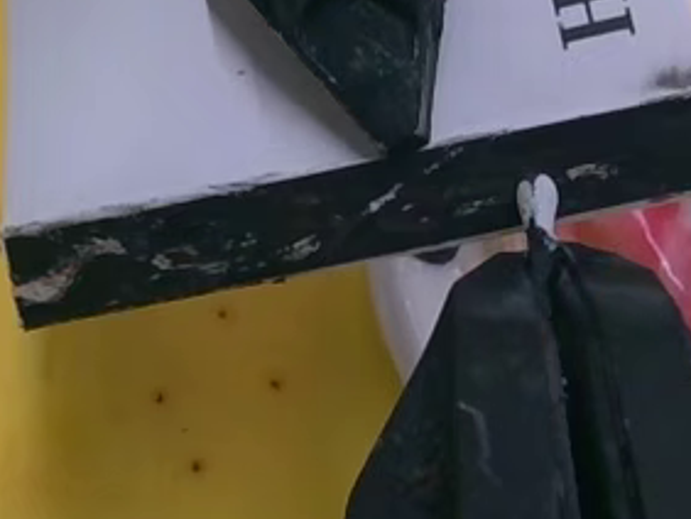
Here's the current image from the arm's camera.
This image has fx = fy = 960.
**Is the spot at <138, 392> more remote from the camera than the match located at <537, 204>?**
yep

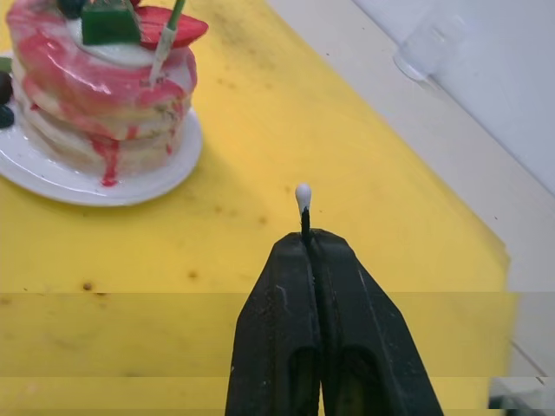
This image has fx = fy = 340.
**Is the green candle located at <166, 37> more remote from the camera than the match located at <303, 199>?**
yep

